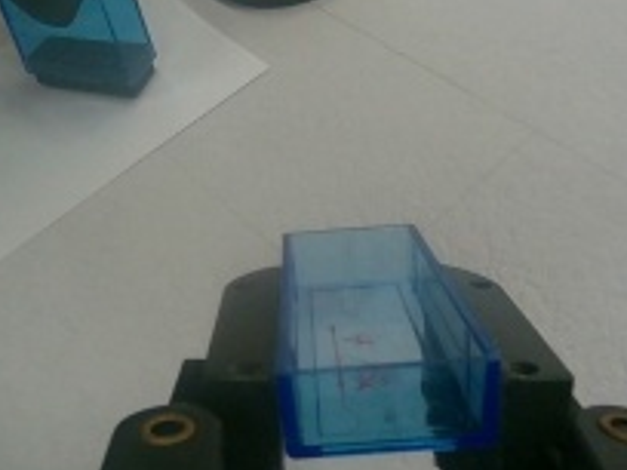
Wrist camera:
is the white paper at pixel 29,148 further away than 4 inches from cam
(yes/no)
yes
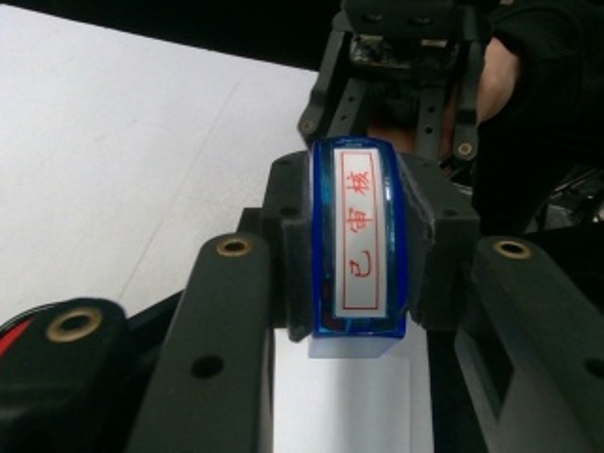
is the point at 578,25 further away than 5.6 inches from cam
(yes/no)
yes
